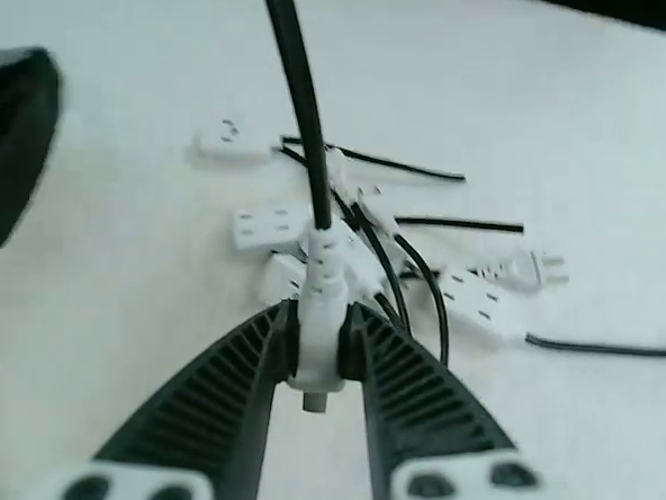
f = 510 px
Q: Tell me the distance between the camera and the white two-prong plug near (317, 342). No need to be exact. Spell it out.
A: five inches
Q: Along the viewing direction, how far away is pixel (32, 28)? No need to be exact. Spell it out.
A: seventeen inches
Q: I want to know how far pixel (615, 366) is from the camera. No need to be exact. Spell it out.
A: eleven inches
